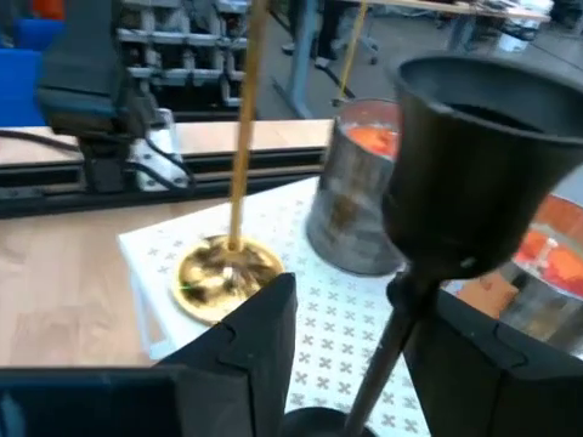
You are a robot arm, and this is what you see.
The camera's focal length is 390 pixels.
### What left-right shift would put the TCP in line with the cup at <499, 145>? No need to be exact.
2 cm right.

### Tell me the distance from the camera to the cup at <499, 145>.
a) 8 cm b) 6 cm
b

